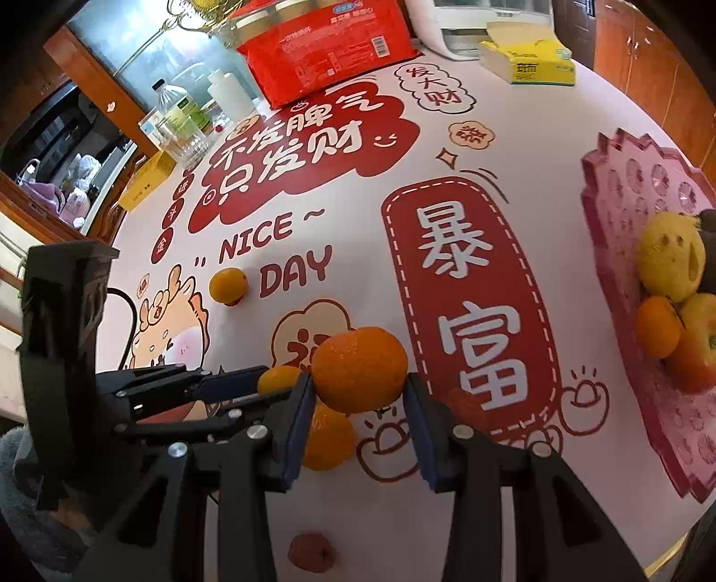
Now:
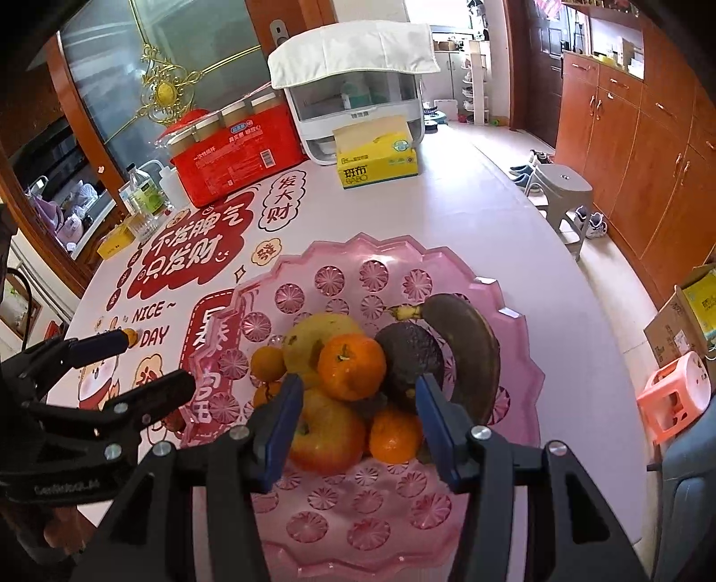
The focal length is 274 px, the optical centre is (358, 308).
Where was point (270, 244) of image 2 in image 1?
[469, 126]
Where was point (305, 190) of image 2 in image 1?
[458, 79]
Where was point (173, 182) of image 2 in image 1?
[230, 88]
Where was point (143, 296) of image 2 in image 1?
[230, 219]
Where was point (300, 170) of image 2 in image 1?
[426, 63]
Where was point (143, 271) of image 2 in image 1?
[211, 191]
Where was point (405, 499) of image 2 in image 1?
out of view
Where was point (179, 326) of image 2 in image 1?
[360, 242]
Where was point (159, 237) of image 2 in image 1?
[221, 151]
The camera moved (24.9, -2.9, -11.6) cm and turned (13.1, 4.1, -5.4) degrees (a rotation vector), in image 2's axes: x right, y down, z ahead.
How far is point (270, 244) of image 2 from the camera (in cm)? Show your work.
Match in image 1: (469, 126)
Lens distortion: too large to triangulate
Estimated depth: about 39.1 cm
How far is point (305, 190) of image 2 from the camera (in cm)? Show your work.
Match in image 1: (458, 79)
Lens distortion: too large to triangulate
Estimated depth: about 47.0 cm
